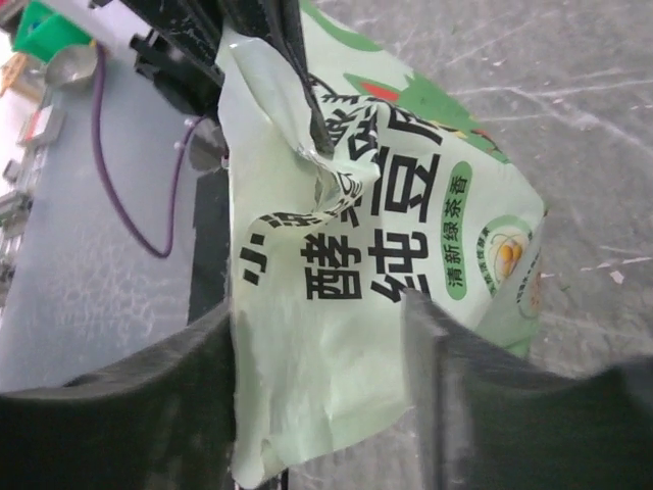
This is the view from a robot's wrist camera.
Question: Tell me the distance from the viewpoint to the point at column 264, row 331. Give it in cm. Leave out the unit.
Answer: 11.7

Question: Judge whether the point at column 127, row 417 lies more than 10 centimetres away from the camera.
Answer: no

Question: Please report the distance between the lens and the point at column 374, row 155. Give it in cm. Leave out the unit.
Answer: 14.5

